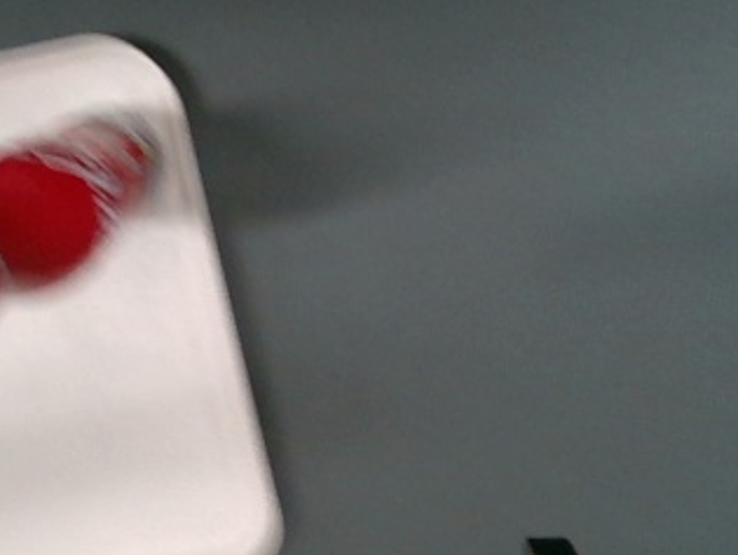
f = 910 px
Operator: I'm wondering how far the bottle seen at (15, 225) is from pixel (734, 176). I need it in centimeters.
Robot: 30.5 cm
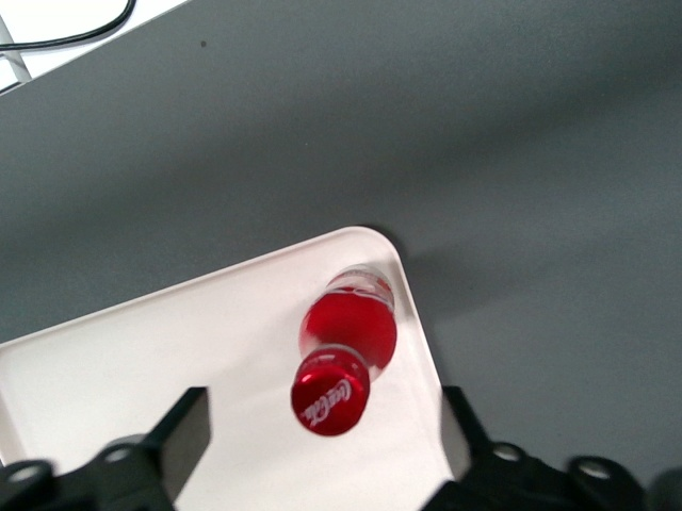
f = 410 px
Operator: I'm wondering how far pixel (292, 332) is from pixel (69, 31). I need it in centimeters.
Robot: 31.4 cm
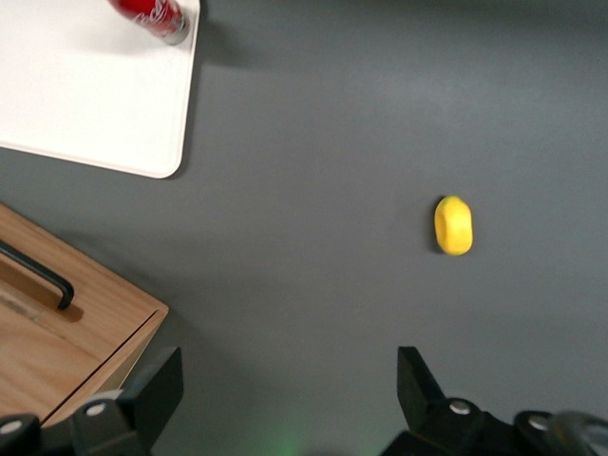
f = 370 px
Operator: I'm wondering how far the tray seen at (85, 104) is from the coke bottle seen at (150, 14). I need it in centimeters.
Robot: 19.1 cm
